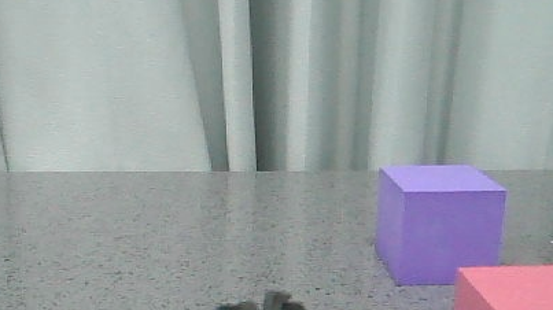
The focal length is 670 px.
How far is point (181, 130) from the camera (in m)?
0.657
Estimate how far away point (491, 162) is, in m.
0.682
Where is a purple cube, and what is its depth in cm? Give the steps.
Position in the image: (441, 211)
Edge pixels: (378, 224), (501, 224)
Size in pixels = 501 - 378 = 123 px
Actual size ≈ 7.9 cm
Depth = focal length * actual size / size in pixels = 670 * 7.9 / 123 = 43.0 cm
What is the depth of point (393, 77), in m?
0.654
